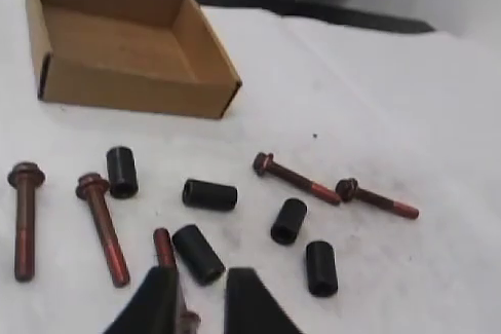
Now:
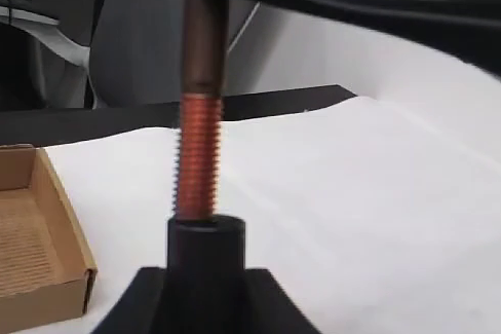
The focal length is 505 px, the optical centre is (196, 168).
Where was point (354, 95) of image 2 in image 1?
[438, 30]
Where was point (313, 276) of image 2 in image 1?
[392, 146]
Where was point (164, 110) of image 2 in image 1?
[271, 0]
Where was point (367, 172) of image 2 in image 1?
[443, 89]
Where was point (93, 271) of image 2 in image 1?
[239, 85]
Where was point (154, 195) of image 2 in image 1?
[266, 60]
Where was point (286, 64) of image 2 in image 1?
out of view
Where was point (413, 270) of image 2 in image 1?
[473, 163]
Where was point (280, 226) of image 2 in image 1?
[368, 107]
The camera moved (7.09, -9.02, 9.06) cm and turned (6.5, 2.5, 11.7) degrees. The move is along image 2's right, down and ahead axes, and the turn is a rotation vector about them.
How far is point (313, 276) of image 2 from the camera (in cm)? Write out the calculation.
In image 1: (392, 146)
Lens distortion: small
With the camera's turn undone = (392, 146) rotated by (-6.5, -2.5, -11.7) degrees = (364, 166)
Shift in y = 166 − 276 = -110 px
Pixels from centre = 166 − 168 = -2 px
Depth = (focal length × move down − pixels from centre × move ahead) / shift = (505 × (-9.02) − (-2) × 9.06) / (-110) = (-4555.1 − (-18.12)) / (-110) = -4536.98 / (-110) = 41.2 cm
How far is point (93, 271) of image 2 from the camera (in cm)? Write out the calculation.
In image 1: (239, 85)
Lens distortion: small
With the camera's turn undone = (239, 85) rotated by (-6.5, -2.5, -11.7) degrees = (205, 138)
Shift in y = 138 − 271 = -133 px
Pixels from centre = 138 − 168 = -30 px
Depth = (focal length × move down − pixels from centre × move ahead) / shift = (505 × (-9.02) − (-30) × 9.06) / (-133) = (-4555.1 − (-271.8)) / (-133) = -4283.3 / (-133) = 32.2 cm
